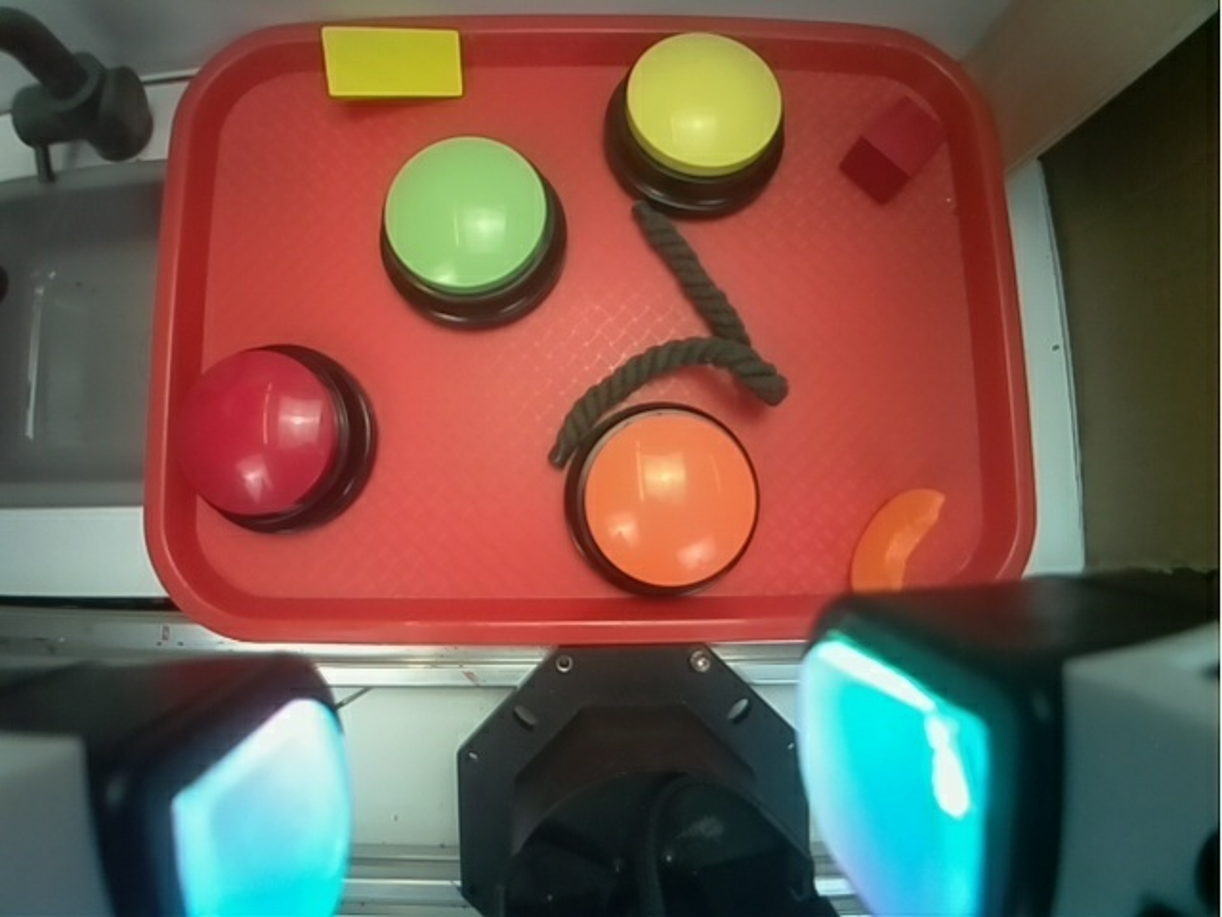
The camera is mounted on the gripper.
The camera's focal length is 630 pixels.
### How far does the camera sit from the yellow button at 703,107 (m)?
0.273 metres

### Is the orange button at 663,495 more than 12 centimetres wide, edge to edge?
no

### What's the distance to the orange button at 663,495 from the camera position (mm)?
257 millimetres

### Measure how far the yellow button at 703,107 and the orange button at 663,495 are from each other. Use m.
0.173 metres

